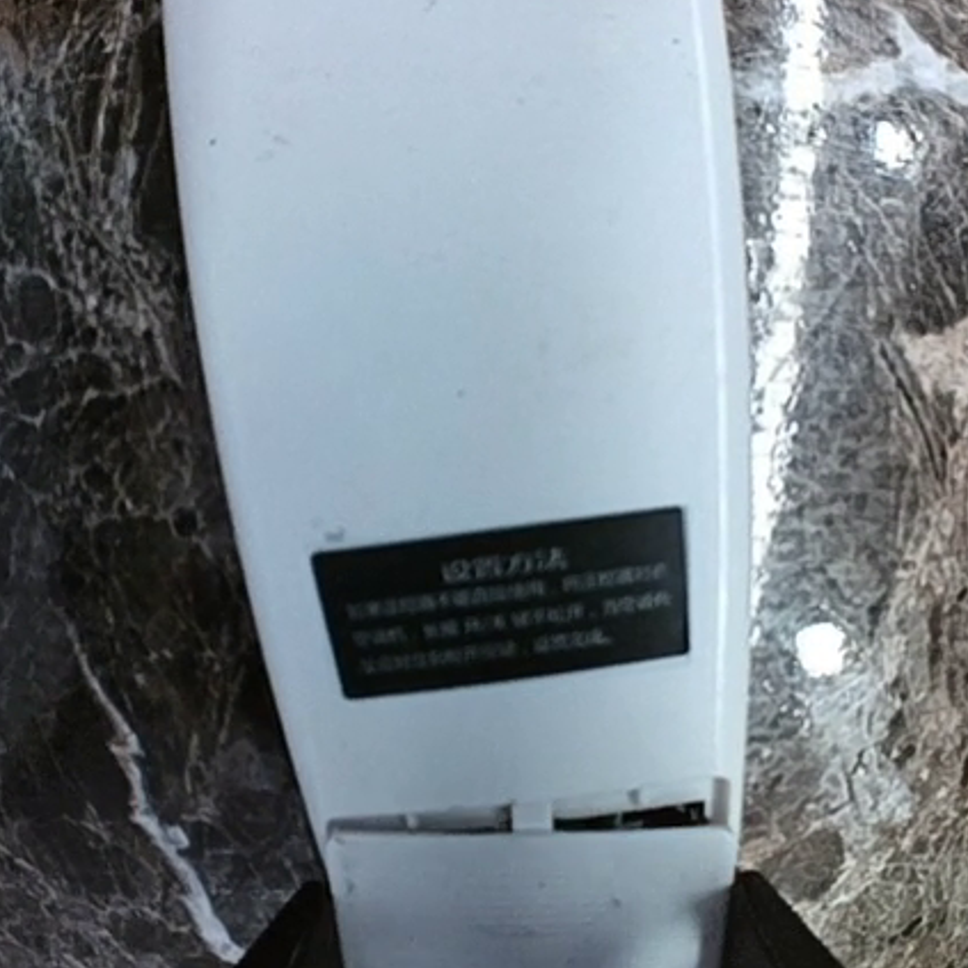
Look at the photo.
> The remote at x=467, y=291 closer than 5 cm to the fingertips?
no
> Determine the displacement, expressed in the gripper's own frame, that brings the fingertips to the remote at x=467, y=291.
0.7 cm left, 7.6 cm up and 0.7 cm forward
